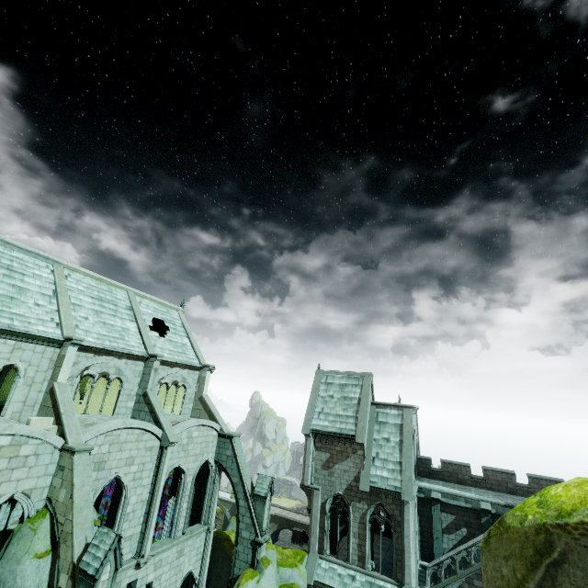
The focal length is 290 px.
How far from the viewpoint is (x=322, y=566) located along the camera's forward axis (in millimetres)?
21969

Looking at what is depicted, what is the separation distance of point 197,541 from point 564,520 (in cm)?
2442

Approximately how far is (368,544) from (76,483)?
790 inches

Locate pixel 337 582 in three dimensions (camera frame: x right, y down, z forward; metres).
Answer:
(3.11, 20.56, 20.92)

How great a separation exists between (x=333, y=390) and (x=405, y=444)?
733 centimetres

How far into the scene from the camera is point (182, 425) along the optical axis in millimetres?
20422

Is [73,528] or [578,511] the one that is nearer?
[578,511]

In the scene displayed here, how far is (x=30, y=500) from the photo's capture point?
12758 millimetres

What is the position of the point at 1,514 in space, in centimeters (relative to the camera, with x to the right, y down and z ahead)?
(-2339, 1766, 2350)

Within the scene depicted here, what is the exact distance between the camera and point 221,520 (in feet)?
183

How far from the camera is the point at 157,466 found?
18.3m

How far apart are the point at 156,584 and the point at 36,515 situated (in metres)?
9.76

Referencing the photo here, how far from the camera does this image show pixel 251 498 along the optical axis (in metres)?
21.1

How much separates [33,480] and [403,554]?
22688mm

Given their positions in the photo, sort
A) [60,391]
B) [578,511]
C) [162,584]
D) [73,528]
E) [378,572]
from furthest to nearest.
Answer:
[378,572]
[162,584]
[60,391]
[73,528]
[578,511]

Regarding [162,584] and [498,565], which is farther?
[162,584]

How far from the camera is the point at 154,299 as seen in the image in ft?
93.0

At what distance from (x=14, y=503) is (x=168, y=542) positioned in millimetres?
16260

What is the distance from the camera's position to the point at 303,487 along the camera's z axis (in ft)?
80.8

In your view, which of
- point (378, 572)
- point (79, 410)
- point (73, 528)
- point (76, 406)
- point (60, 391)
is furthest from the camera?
point (79, 410)

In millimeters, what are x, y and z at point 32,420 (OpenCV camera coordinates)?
(-12190, 5891, 13711)

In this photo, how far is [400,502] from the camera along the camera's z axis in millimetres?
21578

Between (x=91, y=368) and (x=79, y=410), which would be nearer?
(x=91, y=368)
